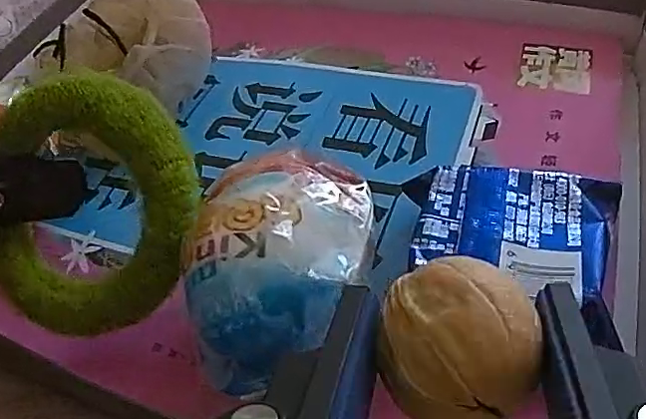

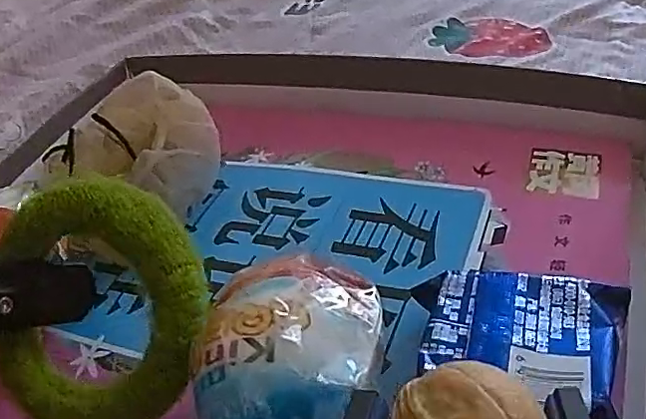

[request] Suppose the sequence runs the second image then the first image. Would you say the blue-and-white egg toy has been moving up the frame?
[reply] Yes.
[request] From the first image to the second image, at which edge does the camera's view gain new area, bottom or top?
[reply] Top.
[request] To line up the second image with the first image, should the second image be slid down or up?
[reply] Up.
